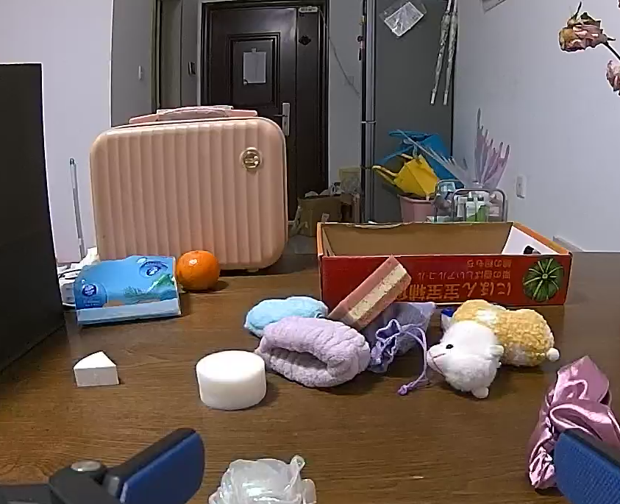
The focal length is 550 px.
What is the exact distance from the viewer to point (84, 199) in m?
2.961

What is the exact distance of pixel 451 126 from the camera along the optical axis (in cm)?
331.8

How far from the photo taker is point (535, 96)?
1960 millimetres

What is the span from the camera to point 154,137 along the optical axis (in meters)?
0.790

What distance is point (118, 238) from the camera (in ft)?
2.706

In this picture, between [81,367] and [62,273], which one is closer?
[81,367]

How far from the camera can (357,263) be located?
0.657m

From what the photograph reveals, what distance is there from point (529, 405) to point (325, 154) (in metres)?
4.834

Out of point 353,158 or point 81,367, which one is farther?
point 353,158

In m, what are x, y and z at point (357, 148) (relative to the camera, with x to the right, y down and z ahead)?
(0.438, -0.976, 5.137)

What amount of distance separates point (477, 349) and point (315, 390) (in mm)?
148

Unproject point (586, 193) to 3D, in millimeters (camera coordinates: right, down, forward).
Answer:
(860, -199, 1568)

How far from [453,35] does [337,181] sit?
225.3cm

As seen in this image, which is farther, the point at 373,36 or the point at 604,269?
the point at 373,36

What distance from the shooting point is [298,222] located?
474.4 cm

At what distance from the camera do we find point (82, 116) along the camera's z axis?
2.848 metres

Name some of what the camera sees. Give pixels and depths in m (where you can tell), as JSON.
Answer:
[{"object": "purple drawstring pouch", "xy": [400, 336], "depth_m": 0.493}, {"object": "striped sponge block", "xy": [372, 298], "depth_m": 0.508}, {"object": "tissue pack", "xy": [129, 289], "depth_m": 0.647}, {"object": "white wedge", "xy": [95, 370], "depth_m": 0.490}, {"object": "light blue cloth", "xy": [284, 314]}, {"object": "orange cardboard box", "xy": [442, 276], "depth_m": 0.661}]

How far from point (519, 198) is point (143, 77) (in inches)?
99.10
